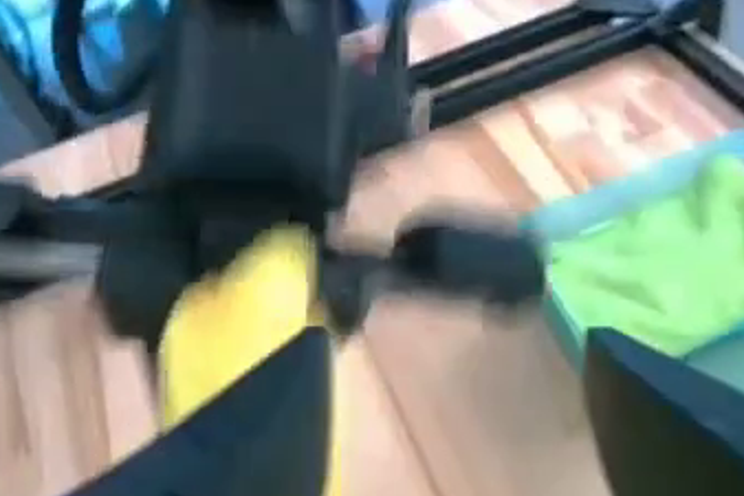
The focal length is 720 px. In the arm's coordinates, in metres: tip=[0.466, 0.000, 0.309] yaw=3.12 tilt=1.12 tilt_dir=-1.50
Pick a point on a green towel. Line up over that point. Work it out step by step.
Green towel: pixel (679, 272)
Spot straight below the gripper: below the image
Error right in the image: about 0.105 m
Error up in the image: about 0.221 m
Image right, in the arm's axes = (cos(yaw), sin(yaw)) = (cos(3.12), sin(3.12)) = (-1.000, 0.022)
Image up, in the arm's axes = (-sin(yaw), cos(yaw)) = (-0.022, -1.000)
Move = error right * image right + error up * image up = 0.105 * (-1.000, 0.022) + 0.221 * (-0.022, -1.000) = (-0.110, -0.219) m
Target = tip + move = (0.466, 0.000) + (-0.110, -0.219) = (0.356, -0.219) m
Length of the move = sqrt((-0.110)^2 + (-0.219)^2) = 0.245 m
Already lined up (within 0.02 m)? 0.245 >= 0.02, so no
